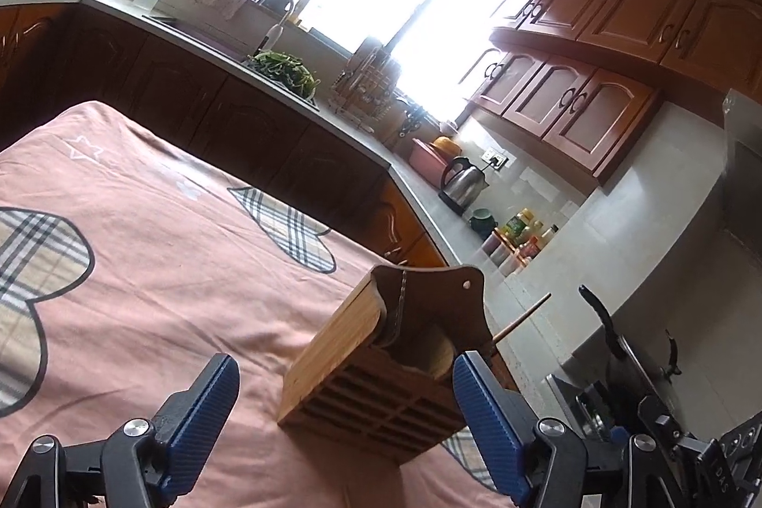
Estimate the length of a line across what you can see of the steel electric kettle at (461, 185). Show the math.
True size ~ 19.8 cm
Opposite edges: (443, 170), (476, 198)
Size in the image = sqrt((476 - 443)**2 + (198 - 170)**2) = 43 px
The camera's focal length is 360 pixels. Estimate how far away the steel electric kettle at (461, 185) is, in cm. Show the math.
Distance from the camera = focal length * true size / size in the image = 360 * 19.8 / 43 = 165.8 cm
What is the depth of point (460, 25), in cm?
172.5
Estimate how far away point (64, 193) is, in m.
0.278
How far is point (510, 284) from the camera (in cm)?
106.1
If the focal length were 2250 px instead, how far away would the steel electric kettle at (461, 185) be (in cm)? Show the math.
Distance from the camera = focal length * true size / size in the image = 2250 * 19.8 / 43 = 1036.0 cm
